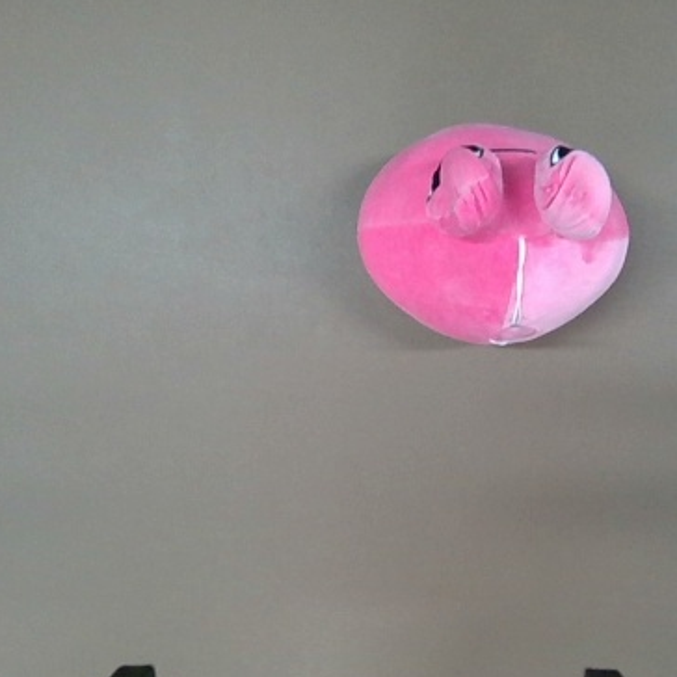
- How wide is the pink toy, so I know how far to open the claw?
- Roughly 18.5cm
- What's the distance from my viewpoint to the pink toy?
- Roughly 46.2cm
